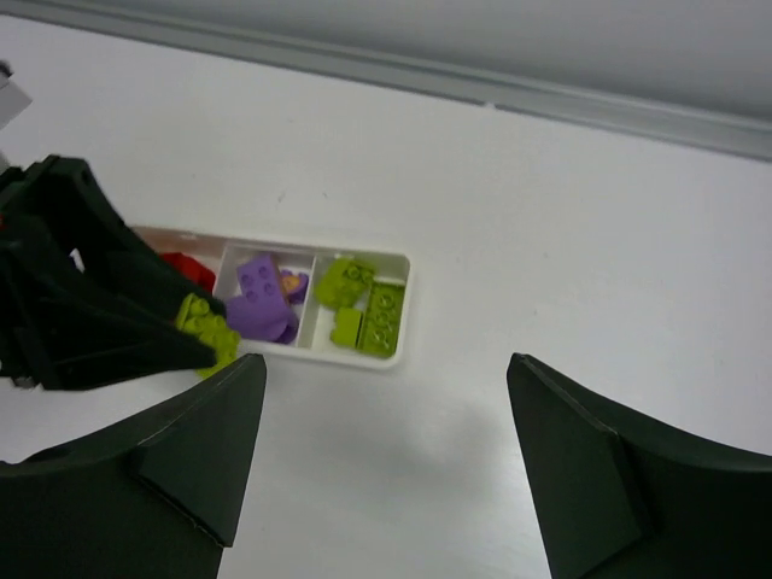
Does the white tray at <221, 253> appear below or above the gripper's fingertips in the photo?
above
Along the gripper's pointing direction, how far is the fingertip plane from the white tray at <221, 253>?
245 mm
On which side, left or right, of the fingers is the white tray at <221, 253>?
left
